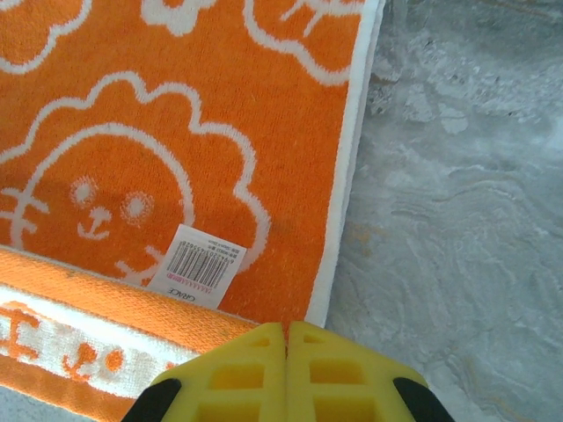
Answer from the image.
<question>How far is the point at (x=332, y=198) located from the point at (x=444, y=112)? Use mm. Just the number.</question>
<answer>68</answer>
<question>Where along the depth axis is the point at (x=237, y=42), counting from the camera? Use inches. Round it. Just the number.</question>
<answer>7</answer>
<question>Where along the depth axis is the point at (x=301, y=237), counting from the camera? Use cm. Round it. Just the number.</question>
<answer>16</answer>
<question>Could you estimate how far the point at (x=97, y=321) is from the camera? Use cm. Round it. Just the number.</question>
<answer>13</answer>
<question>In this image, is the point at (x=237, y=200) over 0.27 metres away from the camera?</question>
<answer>No.</answer>
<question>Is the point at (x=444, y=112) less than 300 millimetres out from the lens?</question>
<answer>Yes.</answer>
